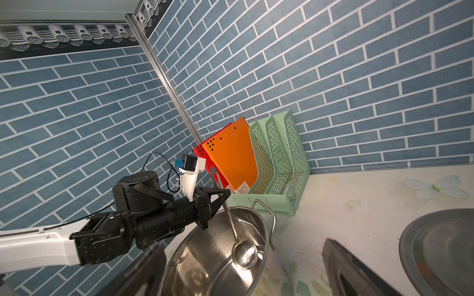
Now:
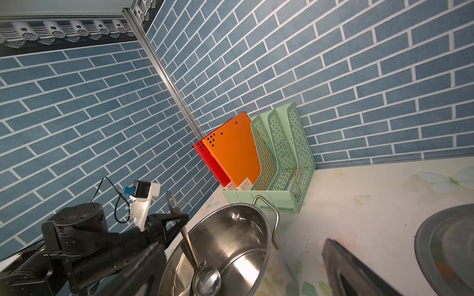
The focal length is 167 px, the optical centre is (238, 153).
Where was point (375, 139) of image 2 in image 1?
[365, 147]
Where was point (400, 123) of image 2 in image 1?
[388, 133]
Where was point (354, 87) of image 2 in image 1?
[346, 99]
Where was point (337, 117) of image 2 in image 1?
[331, 125]
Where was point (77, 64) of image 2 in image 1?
[80, 68]
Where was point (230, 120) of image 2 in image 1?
[229, 125]
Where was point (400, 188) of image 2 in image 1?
[388, 194]
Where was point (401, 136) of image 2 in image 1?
[389, 145]
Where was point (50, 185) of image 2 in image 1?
[52, 186]
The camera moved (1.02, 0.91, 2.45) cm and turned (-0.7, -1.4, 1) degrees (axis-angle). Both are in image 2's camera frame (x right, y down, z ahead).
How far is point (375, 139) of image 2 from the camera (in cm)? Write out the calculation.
Same point in image 1: (365, 147)
Lens distortion: small
With the camera's turn undone = (365, 147) rotated by (0.7, 1.4, -1) degrees = (371, 143)
Shift in x = 371 - 375 = -4 px, too small to triangulate
Estimated depth ≈ 54.8 cm
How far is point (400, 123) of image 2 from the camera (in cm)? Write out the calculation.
Same point in image 1: (388, 133)
Lens distortion: small
With the camera's turn undone = (388, 133) rotated by (0.7, 1.4, -1) degrees = (395, 128)
Shift in x = 395 - 400 = -5 px, too small to triangulate
Estimated depth ≈ 48.7 cm
